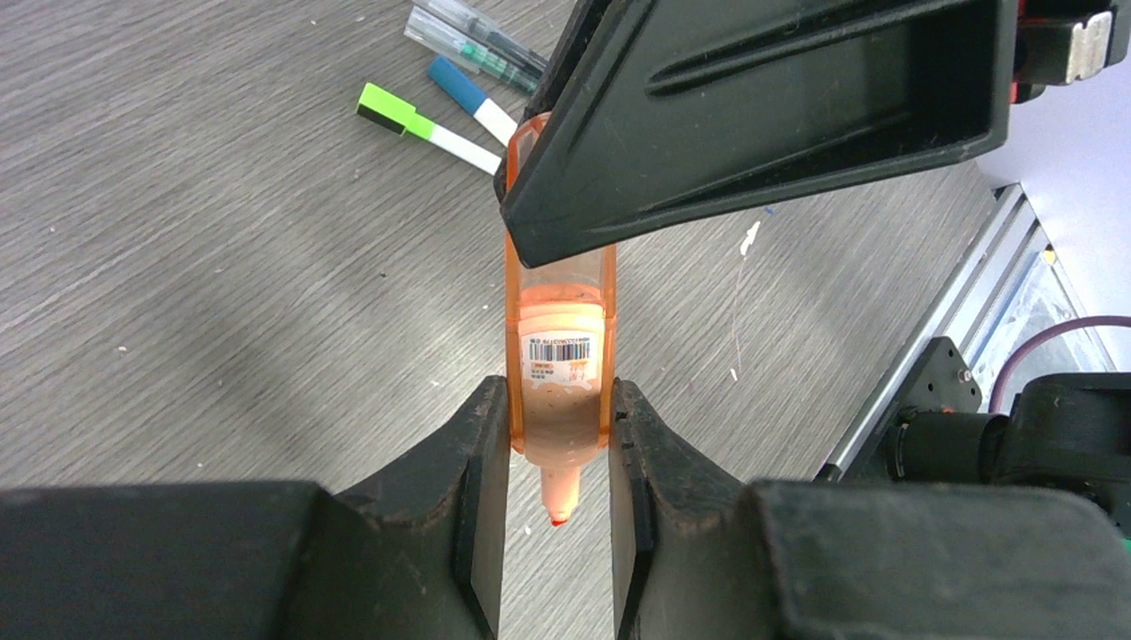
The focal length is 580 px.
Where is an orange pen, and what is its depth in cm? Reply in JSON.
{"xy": [563, 292], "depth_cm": 12.0}
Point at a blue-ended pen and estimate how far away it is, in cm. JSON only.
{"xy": [488, 114], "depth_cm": 28.8}
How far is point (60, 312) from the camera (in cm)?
20.9
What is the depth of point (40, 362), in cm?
20.5
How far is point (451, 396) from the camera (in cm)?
27.4
